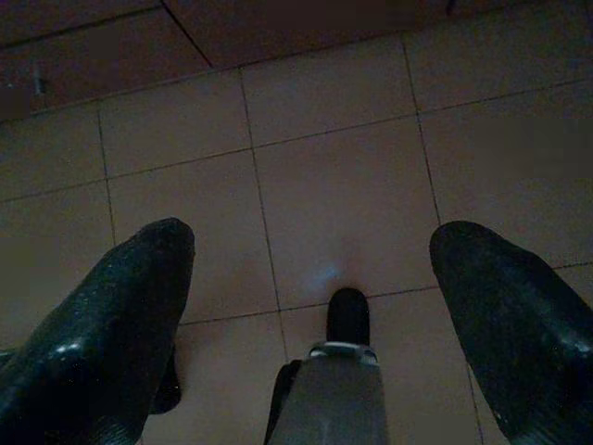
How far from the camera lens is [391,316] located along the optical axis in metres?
0.617

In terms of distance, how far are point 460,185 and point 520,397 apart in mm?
599

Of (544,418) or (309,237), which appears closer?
(544,418)

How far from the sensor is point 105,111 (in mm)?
703

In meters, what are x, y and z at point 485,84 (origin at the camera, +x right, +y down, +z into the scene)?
(0.307, -0.217, 0.609)

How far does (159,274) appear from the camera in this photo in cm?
7.5

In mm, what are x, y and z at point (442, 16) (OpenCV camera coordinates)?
(225, -312, 578)

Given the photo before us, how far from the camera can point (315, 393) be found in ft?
0.706

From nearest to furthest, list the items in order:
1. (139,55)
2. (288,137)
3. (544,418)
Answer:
(544,418) → (139,55) → (288,137)

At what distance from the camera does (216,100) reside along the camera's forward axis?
2.217ft

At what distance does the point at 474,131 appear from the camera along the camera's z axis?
61.0 centimetres

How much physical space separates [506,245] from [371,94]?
0.604 m

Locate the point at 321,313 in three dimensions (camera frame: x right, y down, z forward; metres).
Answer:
(0.042, 0.162, 0.635)

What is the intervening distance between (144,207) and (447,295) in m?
0.677

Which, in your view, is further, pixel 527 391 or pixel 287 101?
pixel 287 101

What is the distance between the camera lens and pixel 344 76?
64.4 centimetres

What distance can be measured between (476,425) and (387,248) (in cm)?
30.4

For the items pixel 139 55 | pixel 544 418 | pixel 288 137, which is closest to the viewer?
pixel 544 418

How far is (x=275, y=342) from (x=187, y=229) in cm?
57.5

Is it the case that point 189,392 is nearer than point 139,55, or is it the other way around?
point 139,55

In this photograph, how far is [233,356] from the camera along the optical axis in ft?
2.139

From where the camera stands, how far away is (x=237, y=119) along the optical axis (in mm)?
670
